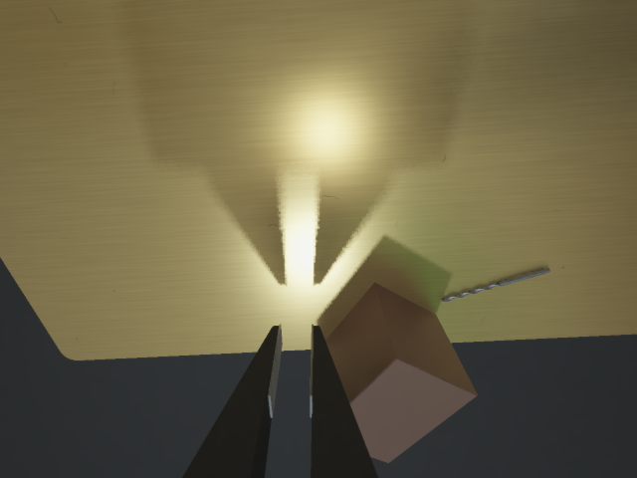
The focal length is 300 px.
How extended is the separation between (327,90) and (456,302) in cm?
13.4

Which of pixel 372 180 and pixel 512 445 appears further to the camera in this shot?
pixel 512 445

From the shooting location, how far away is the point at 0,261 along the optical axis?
6.37 inches

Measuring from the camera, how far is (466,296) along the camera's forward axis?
17.2 centimetres

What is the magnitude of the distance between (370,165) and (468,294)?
96mm

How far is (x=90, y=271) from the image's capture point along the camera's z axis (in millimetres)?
163

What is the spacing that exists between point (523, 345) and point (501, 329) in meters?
0.03

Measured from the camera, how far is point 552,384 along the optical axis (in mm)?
211

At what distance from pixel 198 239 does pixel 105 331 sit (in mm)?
93

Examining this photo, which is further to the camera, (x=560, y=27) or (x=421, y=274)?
(x=421, y=274)

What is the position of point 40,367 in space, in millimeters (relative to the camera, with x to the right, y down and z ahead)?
(-186, 86, 200)

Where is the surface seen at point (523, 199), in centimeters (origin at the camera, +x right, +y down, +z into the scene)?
(9.9, -1.9, 14.5)

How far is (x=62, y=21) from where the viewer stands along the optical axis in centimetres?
11.2

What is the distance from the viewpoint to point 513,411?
0.23 metres

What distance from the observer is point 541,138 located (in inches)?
5.20

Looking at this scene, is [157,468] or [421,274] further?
[157,468]

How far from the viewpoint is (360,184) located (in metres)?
0.14
